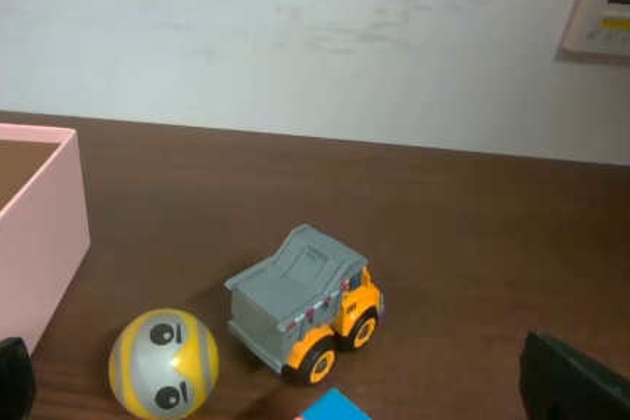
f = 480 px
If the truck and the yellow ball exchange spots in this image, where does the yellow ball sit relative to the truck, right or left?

right

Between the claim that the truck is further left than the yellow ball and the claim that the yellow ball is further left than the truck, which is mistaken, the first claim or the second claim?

the first claim

